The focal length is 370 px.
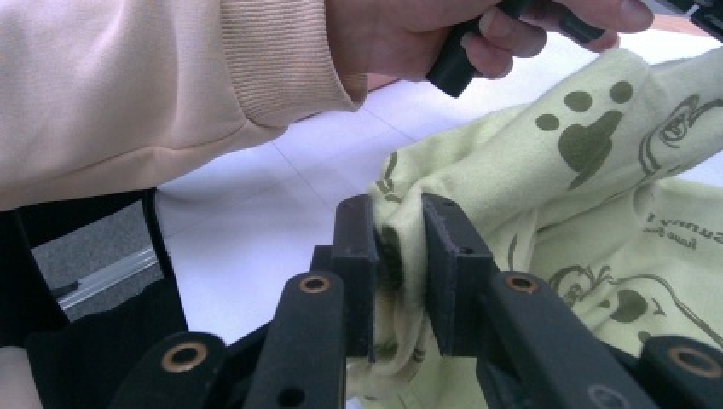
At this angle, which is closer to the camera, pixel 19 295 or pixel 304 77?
pixel 304 77

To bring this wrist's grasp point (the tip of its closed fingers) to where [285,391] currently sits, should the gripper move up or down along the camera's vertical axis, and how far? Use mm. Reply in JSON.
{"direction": "down", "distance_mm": 18}

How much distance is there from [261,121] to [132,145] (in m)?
0.08

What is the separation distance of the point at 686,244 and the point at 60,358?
1.281 feet

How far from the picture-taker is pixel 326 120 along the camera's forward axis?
351 millimetres

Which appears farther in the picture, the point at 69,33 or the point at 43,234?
the point at 43,234

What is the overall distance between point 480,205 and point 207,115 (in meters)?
0.15

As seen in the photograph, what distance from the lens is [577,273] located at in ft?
0.57

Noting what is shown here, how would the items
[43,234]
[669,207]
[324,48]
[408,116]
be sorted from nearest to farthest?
[324,48] < [669,207] < [408,116] < [43,234]

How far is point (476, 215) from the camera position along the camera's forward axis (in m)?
0.11

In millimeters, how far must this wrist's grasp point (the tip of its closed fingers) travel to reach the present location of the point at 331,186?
169

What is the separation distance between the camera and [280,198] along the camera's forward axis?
10.94 inches

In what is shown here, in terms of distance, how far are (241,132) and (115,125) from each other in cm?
6.5

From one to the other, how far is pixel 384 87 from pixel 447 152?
26.3 cm

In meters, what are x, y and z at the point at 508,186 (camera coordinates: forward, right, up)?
(0.110, 0.044, 0.005)

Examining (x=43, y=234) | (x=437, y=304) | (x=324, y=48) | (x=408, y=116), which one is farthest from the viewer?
(x=43, y=234)

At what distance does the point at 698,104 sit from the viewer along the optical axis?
0.417ft

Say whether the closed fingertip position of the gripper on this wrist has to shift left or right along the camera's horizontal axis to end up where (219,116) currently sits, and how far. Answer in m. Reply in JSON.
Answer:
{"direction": "left", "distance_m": 0.085}

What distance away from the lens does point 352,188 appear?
10.68 inches

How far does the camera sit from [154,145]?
0.21 metres

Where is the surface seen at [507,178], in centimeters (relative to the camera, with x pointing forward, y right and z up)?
(10.9, 4.3, 0.8)

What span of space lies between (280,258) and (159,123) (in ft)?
0.34

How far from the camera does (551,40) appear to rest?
397 millimetres

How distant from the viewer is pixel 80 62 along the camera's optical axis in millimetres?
181

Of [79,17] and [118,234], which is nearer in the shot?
[79,17]

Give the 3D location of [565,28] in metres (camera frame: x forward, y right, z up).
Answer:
(0.190, 0.106, 0.091)

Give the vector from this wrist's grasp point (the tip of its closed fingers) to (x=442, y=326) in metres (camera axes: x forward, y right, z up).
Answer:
(-0.032, 0.009, -0.020)
